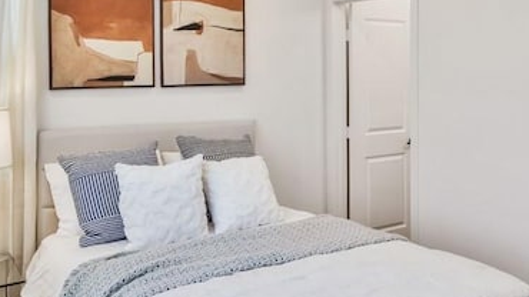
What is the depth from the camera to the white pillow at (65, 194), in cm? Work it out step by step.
Edge pixels: (54, 162), (70, 235)
Physical size across the line of sight ≈ 38.3 cm
Size in the image = sqrt((70 - 54)^2 + (235 - 162)^2) = 75 px
Focal length ≈ 580 px
Depth = focal length * physical size / size in the image = 580 * 38.3 / 75 = 296.2 cm
